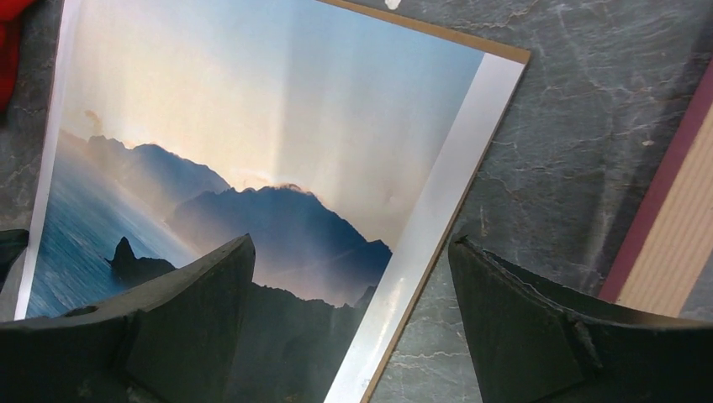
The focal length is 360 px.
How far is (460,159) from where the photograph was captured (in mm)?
149

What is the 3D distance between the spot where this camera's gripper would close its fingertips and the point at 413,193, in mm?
35

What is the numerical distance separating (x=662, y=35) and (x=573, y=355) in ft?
0.381

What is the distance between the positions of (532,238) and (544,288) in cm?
5.5

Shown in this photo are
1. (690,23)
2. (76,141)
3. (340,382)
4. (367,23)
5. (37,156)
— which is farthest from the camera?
(37,156)

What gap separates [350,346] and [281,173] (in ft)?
0.306

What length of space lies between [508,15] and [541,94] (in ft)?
0.108

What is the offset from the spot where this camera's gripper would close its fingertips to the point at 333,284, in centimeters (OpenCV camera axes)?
(-0.9, 2.3, 3.0)

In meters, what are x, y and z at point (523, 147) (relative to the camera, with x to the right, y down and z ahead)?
(0.065, -0.021, 0.139)

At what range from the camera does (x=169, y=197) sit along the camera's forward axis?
0.226 m

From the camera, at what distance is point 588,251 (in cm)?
13.2

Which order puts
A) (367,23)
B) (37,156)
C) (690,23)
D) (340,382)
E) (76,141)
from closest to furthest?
(690,23)
(367,23)
(340,382)
(76,141)
(37,156)

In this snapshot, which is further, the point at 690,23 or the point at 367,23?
the point at 367,23

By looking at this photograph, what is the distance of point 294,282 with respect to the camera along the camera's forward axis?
7.46 inches

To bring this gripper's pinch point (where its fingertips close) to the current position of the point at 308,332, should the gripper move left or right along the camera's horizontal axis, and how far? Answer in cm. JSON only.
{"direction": "left", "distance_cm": 2.2}

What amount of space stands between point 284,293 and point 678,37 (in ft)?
0.626

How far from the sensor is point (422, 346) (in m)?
0.162

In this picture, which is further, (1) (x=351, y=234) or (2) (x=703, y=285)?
(1) (x=351, y=234)

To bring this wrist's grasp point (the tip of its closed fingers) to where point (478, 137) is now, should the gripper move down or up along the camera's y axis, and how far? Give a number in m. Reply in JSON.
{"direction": "up", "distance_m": 0.043}

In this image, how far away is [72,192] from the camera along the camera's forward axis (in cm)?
27.3

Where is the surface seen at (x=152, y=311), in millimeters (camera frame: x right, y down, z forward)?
(-42, 23, 75)

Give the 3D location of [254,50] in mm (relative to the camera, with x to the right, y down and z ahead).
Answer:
(-52, -80, 189)

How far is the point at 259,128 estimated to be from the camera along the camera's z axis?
0.192 metres

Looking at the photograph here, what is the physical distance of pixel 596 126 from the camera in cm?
12.8

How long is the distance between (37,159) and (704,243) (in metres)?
0.407

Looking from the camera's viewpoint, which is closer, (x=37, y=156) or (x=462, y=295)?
(x=462, y=295)

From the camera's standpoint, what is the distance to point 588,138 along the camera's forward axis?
13.0cm
